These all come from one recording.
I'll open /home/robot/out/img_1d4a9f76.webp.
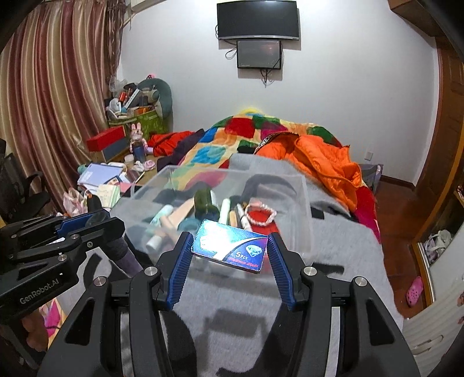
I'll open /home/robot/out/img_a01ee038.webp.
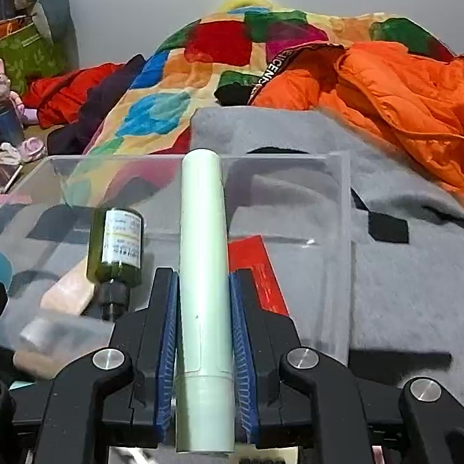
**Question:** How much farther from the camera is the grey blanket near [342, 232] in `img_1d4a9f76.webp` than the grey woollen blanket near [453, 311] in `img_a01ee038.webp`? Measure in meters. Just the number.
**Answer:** 0.042

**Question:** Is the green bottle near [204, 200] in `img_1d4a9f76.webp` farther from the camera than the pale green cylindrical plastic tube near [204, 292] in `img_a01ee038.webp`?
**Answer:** Yes

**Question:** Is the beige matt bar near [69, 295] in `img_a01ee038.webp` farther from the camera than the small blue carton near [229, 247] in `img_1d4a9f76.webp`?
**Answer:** Yes

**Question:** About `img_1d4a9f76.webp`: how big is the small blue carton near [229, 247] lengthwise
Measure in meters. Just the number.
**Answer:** 0.047

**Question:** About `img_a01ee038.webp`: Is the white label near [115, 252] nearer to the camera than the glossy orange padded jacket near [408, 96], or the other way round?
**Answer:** white label

